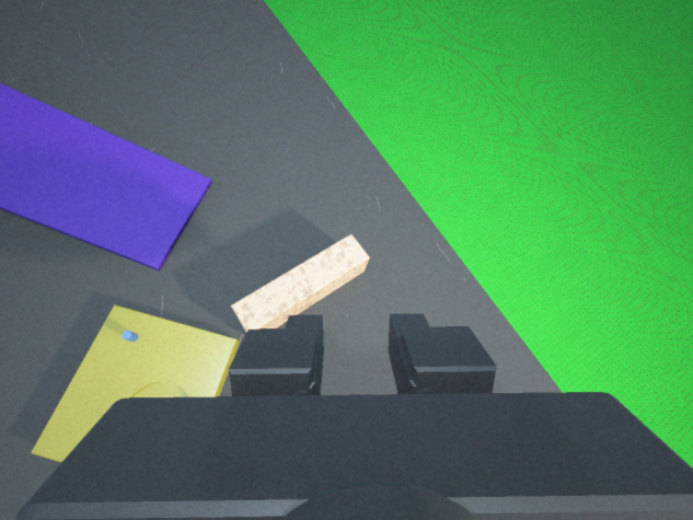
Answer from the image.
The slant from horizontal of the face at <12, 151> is 14°.
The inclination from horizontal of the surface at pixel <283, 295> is 0°.
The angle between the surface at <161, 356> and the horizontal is 0°.
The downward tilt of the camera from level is 66°.
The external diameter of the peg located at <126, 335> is 0.5cm.
